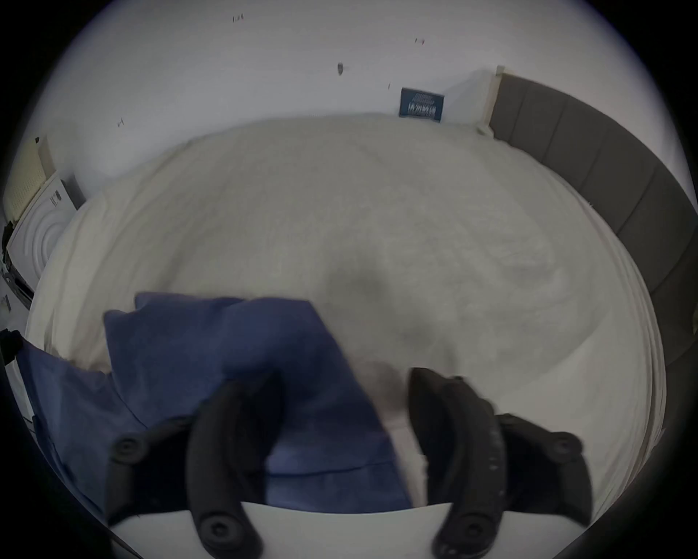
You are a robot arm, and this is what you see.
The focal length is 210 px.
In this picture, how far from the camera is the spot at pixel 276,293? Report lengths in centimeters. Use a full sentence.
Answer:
From the lens, the spot at pixel 276,293 is about 14.3 cm away.
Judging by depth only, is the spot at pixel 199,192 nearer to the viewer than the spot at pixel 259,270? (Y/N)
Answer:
N
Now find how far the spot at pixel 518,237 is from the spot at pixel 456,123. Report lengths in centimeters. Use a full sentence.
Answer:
The spot at pixel 456,123 and the spot at pixel 518,237 sit about 76.5 cm from each other.
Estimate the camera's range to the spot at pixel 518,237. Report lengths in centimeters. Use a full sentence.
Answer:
Looking through the camera, the spot at pixel 518,237 is about 18.3 cm away.
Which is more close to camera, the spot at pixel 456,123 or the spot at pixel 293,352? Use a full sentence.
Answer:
Comparing how far the spot at pixel 456,123 and the spot at pixel 293,352 are from the camera, the nearer is the spot at pixel 293,352.
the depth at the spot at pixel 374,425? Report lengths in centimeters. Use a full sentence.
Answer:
From where the picture was taken, the spot at pixel 374,425 is about 9.5 cm away.
